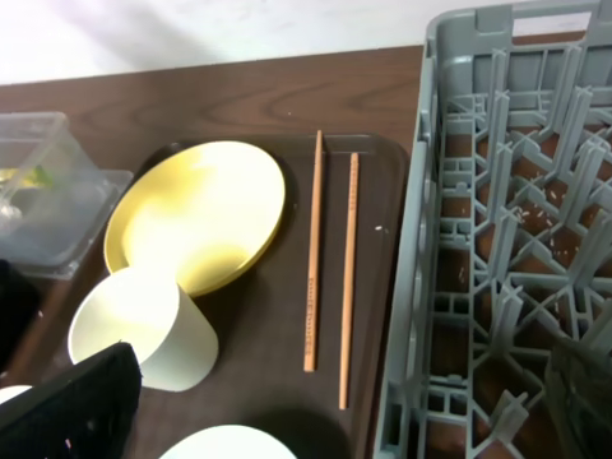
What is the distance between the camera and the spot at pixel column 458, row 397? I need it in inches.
10.1
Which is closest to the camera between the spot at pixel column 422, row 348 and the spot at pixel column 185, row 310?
spot at pixel column 422, row 348
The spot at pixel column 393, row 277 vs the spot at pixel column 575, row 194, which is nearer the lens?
spot at pixel column 575, row 194
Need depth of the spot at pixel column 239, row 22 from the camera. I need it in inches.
21.2
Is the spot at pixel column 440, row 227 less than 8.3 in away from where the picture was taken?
Nope.
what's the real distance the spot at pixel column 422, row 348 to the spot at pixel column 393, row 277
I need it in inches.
4.0
